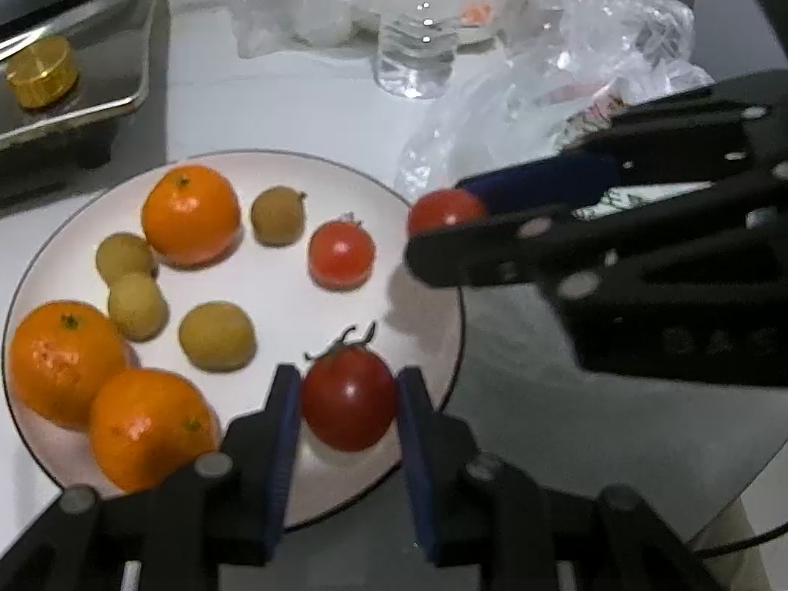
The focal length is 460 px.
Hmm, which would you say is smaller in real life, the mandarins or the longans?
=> The longans
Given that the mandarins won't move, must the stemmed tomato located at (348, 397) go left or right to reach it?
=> Left
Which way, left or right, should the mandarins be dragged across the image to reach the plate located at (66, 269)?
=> Left
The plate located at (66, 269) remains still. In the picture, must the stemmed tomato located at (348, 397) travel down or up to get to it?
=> Up
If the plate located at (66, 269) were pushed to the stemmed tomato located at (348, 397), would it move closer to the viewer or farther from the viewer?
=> Closer
